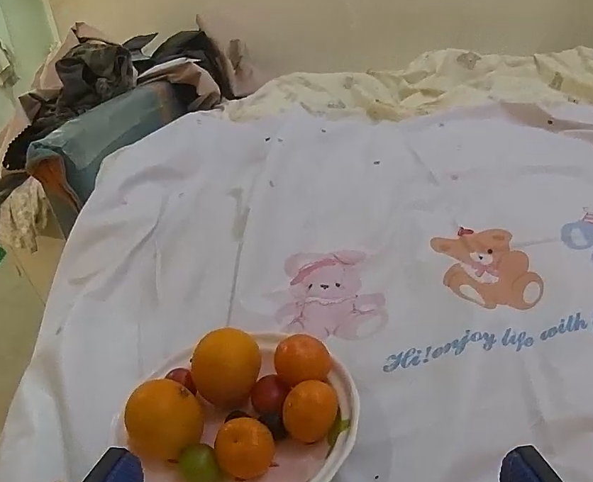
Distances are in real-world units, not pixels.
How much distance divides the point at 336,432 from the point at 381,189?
1.256 ft

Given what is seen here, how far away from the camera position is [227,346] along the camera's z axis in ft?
1.095

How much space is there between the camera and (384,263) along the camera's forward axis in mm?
455

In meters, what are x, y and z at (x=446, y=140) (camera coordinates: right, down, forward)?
(0.253, -0.181, 0.715)

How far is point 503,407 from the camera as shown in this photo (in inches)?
10.82

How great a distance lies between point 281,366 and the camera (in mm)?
322

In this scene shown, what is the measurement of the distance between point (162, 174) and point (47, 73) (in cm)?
66.0

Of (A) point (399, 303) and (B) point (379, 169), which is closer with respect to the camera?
(A) point (399, 303)

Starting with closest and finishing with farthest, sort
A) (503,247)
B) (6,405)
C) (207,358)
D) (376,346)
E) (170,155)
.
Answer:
(207,358)
(376,346)
(503,247)
(170,155)
(6,405)

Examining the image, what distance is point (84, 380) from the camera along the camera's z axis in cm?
36.0

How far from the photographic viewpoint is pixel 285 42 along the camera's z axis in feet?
5.057

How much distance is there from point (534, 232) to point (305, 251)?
0.267m

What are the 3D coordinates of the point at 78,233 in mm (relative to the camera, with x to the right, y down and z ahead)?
(-300, -22, 554)

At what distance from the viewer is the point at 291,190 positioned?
62.9 centimetres

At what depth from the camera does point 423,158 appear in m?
0.660

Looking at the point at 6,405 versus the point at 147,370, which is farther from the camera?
the point at 6,405

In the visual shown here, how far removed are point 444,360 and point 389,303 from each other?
0.297ft

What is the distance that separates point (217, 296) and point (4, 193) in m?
0.703

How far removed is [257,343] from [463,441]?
7.82 inches

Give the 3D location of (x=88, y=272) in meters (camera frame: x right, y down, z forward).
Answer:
(-0.272, 0.031, 0.527)

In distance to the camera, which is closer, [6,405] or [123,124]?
[123,124]

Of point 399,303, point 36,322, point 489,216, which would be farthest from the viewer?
point 36,322

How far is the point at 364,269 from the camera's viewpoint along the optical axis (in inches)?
17.92
